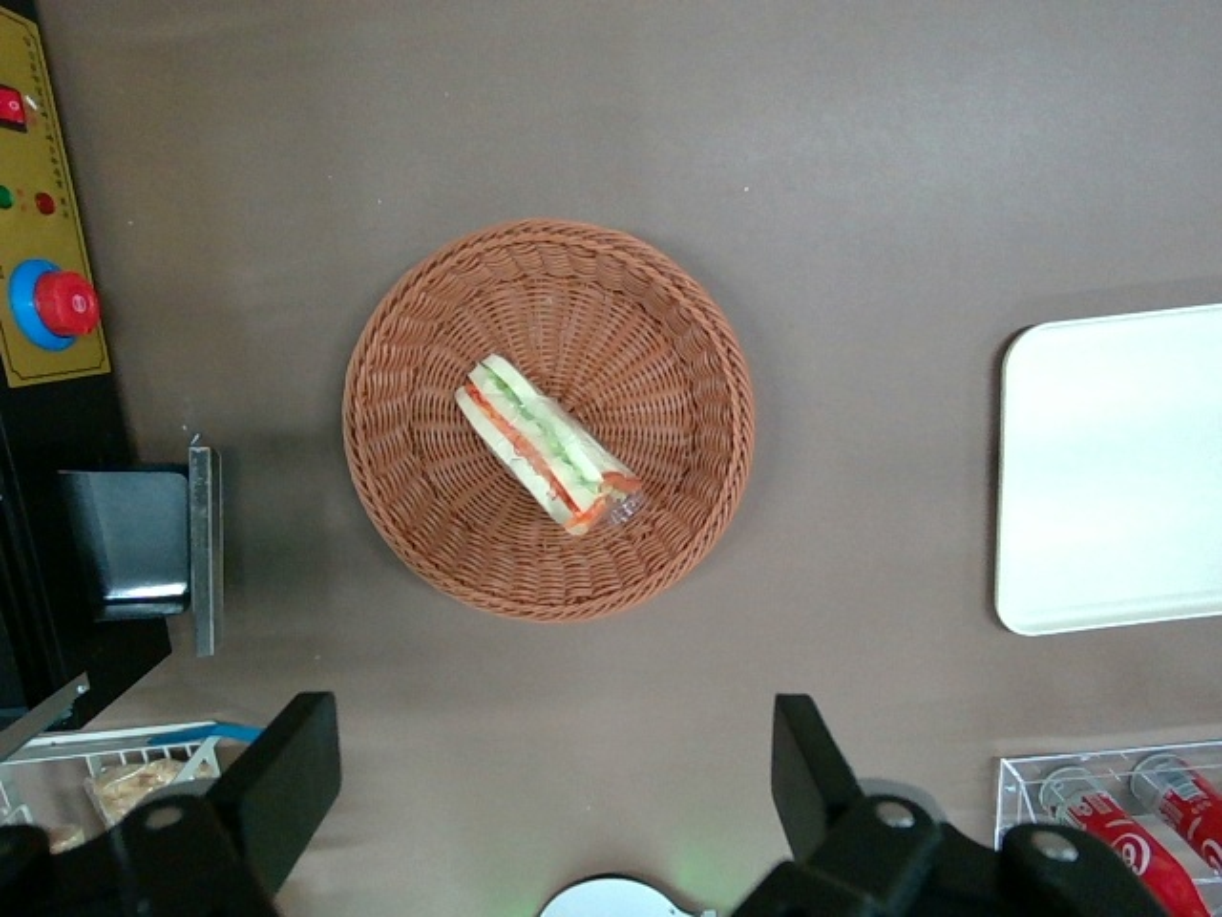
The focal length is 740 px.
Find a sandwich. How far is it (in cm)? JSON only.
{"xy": [545, 447], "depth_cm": 48.8}
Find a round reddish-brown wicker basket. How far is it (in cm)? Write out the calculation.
Location: (629, 323)
Edge pixels: (354, 486), (743, 356)
Size in pixels = sqrt((743 - 354)**2 + (486 - 356)**2) = 410 px
Actual size ~ 29.4 cm
Distance = focal length * actual size / size in pixels = 740 * 29.4 / 410 = 53.1 cm
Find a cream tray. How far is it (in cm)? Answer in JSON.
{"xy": [1119, 469], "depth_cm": 60.0}
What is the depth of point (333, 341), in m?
0.563
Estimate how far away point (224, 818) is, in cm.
11.2
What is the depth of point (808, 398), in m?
0.582
